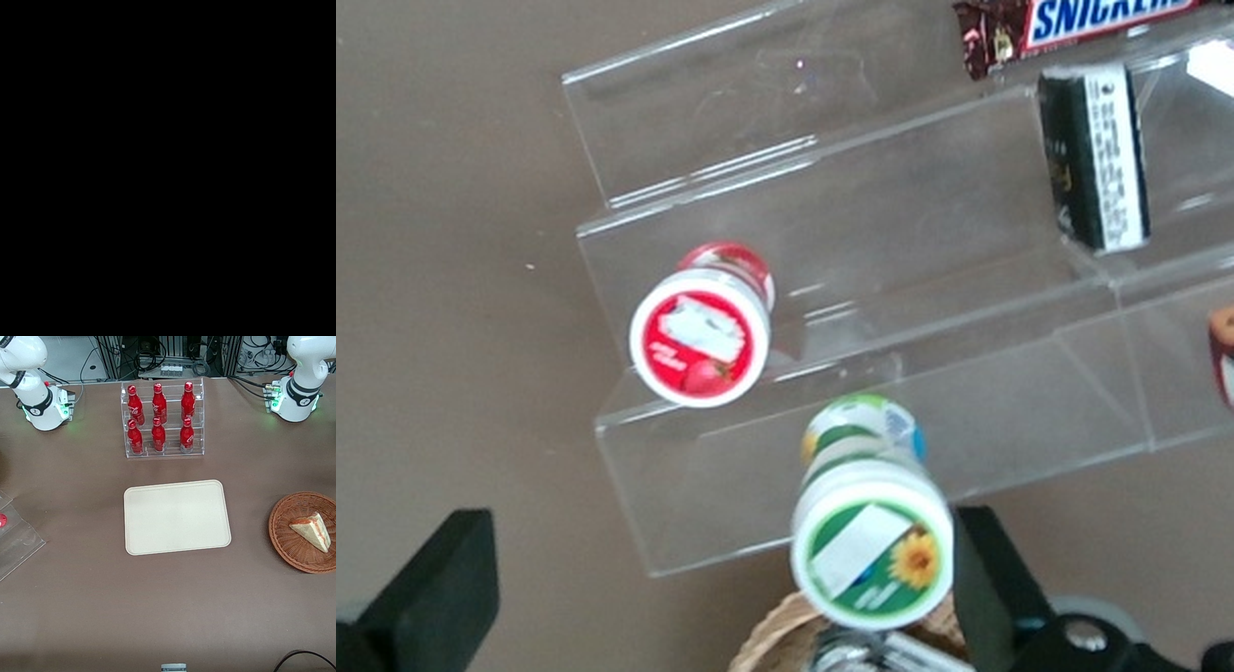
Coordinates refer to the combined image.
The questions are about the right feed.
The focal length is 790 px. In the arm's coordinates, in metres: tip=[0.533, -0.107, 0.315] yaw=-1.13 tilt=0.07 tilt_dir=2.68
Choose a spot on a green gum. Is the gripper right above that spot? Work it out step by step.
Green gum: at (863, 542)
Spot straight below the gripper: (789, 265)
Offset right in the picture ≈ 0.031 m
Offset up in the picture ≈ -0.061 m
Picture right, in the arm's axes = (cos(yaw), sin(yaw)) = (cos(-1.13), sin(-1.13)) = (0.427, -0.904)
Picture up, in the arm's axes = (-sin(yaw), cos(yaw)) = (0.904, 0.427)
Move = offset right × picture right + offset up × picture up = 0.031 × (0.427, -0.904) + (-0.061) × (0.904, 0.427) = (-0.042, -0.054) m
New position = tip + move = (0.533, -0.107) + (-0.042, -0.054) = (0.491, -0.161) m
Length of the move = √((-0.042)² + (-0.054)²) = 0.068 m
Lined up (within 0.02 m)? 0.068 ≥ 0.02, so no
